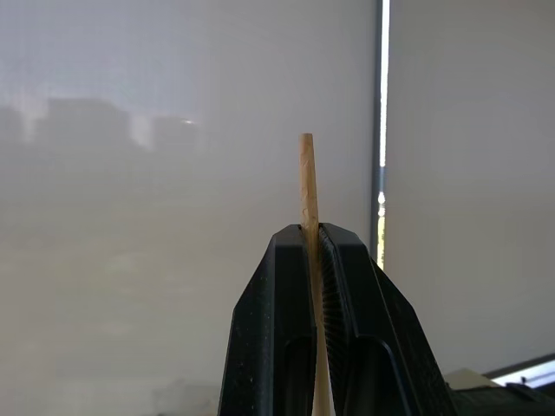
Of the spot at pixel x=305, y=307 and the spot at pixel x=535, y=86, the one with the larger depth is the spot at pixel x=535, y=86.
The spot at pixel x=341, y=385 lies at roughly 6.6 cm from the camera.
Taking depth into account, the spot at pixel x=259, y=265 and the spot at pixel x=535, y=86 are 104.1 cm apart.
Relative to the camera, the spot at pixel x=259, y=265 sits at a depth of 7.5 cm.
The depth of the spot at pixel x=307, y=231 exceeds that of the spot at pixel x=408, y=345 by 3.4 cm.
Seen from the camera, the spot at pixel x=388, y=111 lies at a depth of 68.7 cm.
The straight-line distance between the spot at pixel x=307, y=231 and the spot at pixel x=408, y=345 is 4.1 cm.
